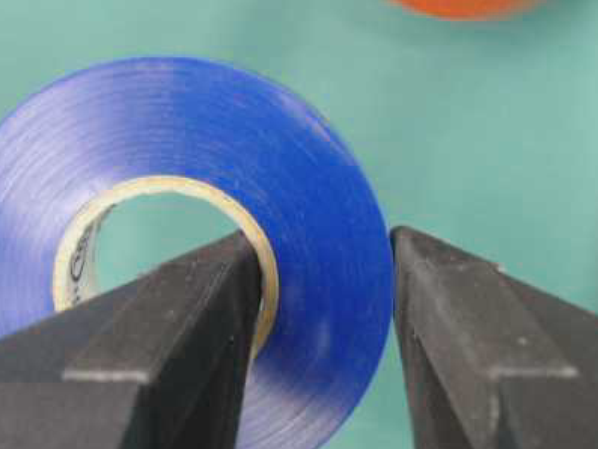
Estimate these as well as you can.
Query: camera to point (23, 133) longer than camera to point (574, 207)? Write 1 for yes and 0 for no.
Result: 0
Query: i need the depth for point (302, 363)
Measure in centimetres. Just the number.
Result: 15.3
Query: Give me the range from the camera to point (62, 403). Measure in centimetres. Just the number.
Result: 8.5
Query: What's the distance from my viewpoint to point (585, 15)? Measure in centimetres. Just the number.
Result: 27.5
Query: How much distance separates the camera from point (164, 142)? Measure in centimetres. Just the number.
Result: 14.9
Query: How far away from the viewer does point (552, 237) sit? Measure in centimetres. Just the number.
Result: 26.1
